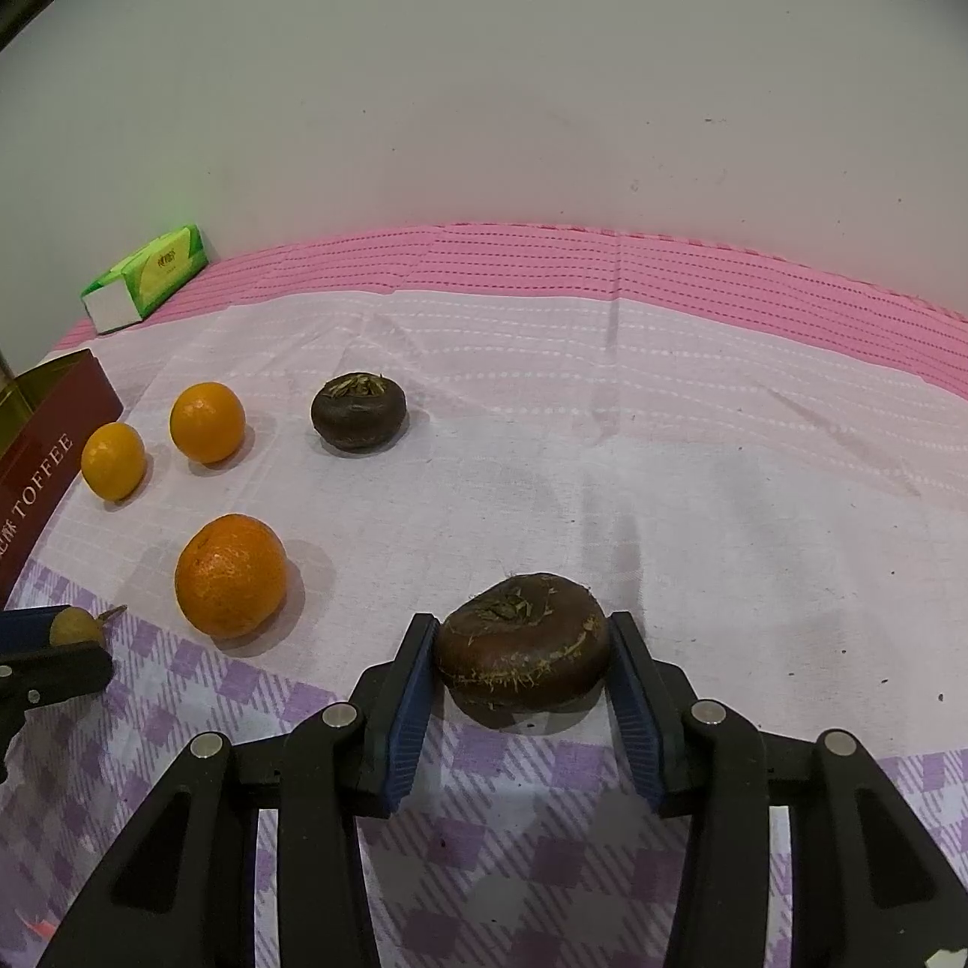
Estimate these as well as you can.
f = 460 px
width across the flat dark brown fruit @ column 522, row 651	4 centimetres.
the flat dark brown fruit @ column 522, row 651 depth	9 centimetres.
